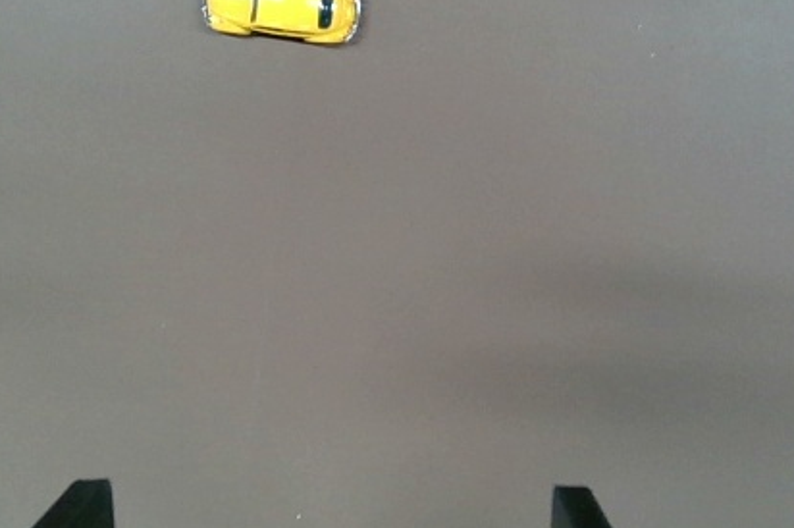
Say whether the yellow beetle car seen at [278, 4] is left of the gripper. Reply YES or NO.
YES
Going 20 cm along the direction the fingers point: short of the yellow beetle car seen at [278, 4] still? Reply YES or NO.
YES
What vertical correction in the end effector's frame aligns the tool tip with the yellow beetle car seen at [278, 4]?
17.4 cm up
